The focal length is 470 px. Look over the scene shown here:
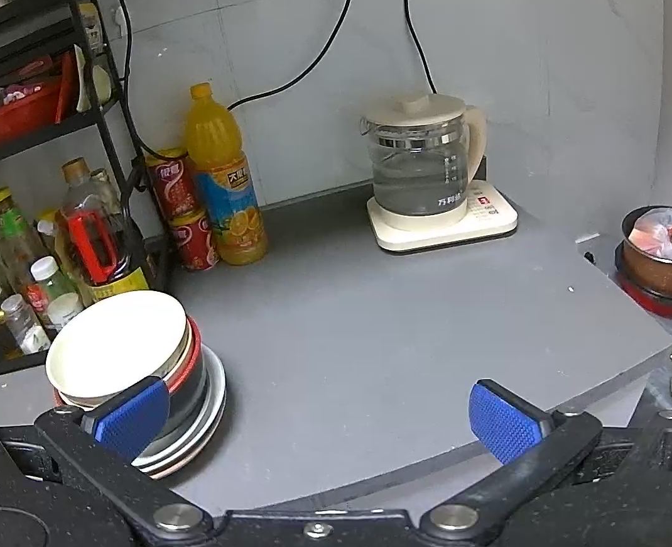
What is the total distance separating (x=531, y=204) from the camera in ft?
2.973

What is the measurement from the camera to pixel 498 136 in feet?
2.650

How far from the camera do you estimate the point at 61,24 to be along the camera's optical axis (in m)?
0.513

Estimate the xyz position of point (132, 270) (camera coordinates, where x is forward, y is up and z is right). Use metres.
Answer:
(0.560, 0.003, -0.260)

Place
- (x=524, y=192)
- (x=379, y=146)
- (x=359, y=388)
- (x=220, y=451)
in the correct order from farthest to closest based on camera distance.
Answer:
(x=524, y=192) > (x=379, y=146) > (x=359, y=388) > (x=220, y=451)

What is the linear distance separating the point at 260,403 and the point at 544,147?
723 mm

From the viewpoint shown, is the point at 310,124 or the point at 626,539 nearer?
the point at 626,539

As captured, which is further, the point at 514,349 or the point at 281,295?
the point at 281,295

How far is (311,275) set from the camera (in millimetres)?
667

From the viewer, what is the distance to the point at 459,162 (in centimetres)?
62.2

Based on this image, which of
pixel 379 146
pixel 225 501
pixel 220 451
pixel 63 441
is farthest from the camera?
pixel 379 146

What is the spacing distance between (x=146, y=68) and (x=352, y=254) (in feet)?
1.371

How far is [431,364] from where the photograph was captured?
49.3 centimetres

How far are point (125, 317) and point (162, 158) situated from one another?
0.894 feet

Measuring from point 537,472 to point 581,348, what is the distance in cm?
46.7

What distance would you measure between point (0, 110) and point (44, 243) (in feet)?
0.663

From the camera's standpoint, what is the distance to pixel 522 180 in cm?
86.8

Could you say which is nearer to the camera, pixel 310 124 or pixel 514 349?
pixel 514 349

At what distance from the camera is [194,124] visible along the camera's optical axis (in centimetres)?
60.3

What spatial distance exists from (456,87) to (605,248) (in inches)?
23.39

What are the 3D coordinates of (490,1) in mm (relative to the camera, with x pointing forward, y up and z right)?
(668, 458, 267)

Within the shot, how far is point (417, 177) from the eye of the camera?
0.619 meters

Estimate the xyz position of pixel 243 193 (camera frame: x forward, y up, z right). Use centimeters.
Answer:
(66.3, 11.5, -13.4)
